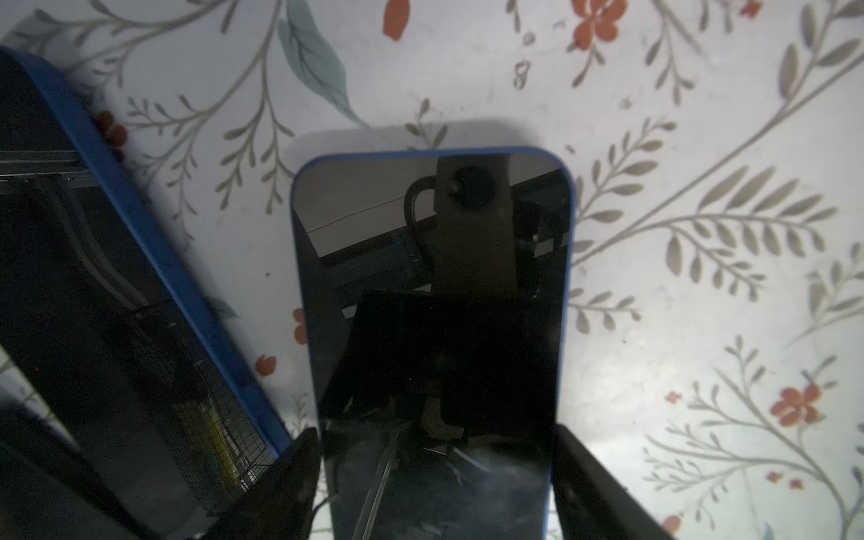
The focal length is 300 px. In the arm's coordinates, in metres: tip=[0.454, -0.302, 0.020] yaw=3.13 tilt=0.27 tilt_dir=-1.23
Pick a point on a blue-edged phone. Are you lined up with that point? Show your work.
Blue-edged phone: at (434, 280)
Where the gripper would land: (431, 441)
Error right in the picture ~ 0.001 m
Error up in the picture ~ 0.050 m
Picture right, in the arm's axes = (cos(yaw), sin(yaw)) = (cos(3.13), sin(3.13)) = (-1.000, 0.012)
Picture up, in the arm's axes = (-sin(yaw), cos(yaw)) = (-0.012, -1.000)
Move = error right * picture right + error up * picture up = 0.001 * (-1.000, 0.012) + 0.050 * (-0.012, -1.000) = (-0.002, -0.050) m
Target = tip + move = (0.454, -0.302) + (-0.002, -0.050) = (0.452, -0.352) m
Length of the move = sqrt((-0.002)**2 + (-0.050)**2) = 0.050 m
Lined up (within 0.02 m)? 0.050 >= 0.02, so no
